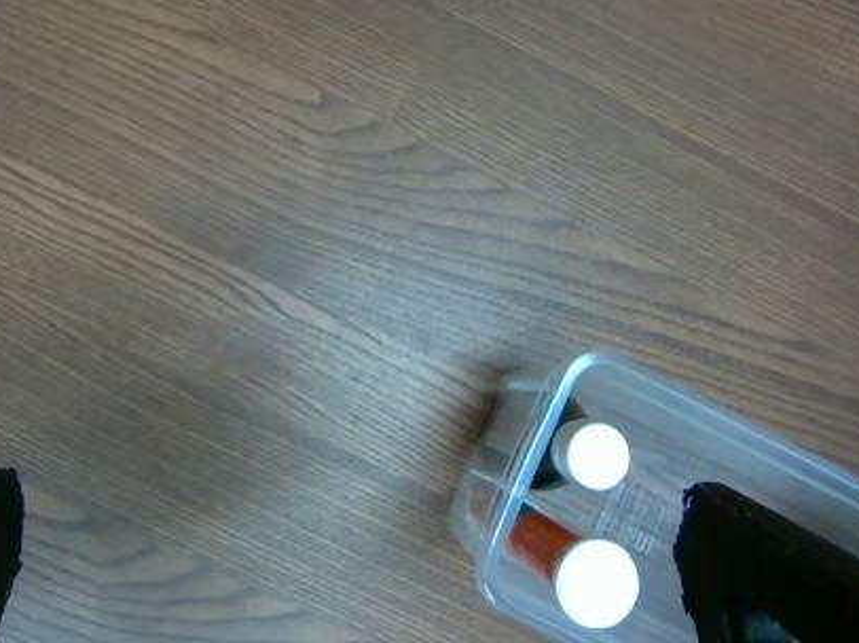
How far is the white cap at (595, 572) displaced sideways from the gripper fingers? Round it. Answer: Approximately 10 cm to the right.
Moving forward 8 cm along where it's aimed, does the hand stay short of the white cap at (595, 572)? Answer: yes
